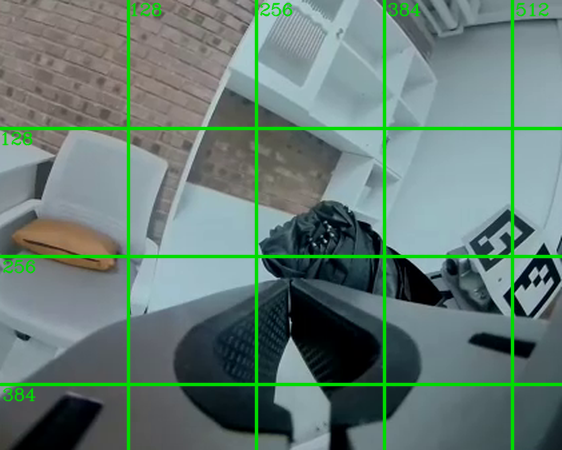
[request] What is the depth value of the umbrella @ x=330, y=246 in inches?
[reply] 5.5 inches
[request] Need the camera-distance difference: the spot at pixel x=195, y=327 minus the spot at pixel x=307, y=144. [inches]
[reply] -36.5 inches
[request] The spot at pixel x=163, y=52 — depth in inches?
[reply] 22.2 inches
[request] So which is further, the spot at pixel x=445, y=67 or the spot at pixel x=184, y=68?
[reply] the spot at pixel x=445, y=67
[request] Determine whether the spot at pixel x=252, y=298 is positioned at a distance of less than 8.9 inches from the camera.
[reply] yes
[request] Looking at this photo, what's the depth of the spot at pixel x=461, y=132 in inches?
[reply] 35.6 inches
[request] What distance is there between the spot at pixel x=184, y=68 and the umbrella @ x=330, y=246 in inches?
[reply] 35.9 inches
